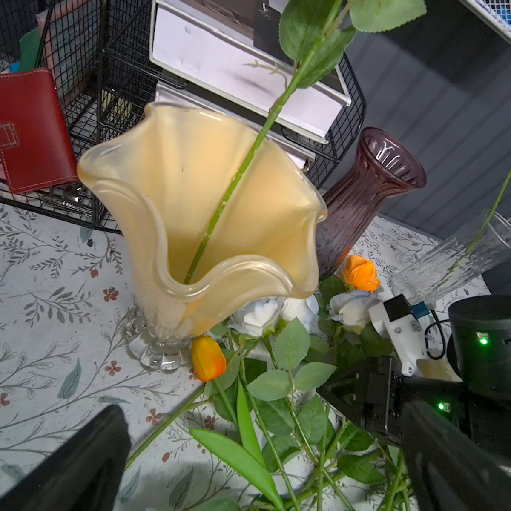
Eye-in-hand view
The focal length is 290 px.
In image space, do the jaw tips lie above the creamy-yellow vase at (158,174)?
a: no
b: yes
a: no
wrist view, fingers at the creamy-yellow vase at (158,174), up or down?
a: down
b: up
b: up
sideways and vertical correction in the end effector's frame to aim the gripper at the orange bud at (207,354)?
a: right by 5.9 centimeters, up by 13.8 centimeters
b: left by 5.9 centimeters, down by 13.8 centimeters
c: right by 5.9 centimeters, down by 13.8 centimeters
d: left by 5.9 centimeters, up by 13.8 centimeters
b: left by 5.9 centimeters, down by 13.8 centimeters
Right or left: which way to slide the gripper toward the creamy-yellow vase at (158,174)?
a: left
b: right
a: left
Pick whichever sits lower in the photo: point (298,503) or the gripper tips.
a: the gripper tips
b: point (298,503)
b: point (298,503)
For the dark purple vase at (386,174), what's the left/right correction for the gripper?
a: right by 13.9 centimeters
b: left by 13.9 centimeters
a: right by 13.9 centimeters
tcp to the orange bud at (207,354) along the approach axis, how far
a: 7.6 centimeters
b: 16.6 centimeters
b: 16.6 centimeters
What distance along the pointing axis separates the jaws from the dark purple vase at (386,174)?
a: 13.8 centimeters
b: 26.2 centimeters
b: 26.2 centimeters
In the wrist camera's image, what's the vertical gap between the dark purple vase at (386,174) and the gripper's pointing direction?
up by 1.8 centimeters
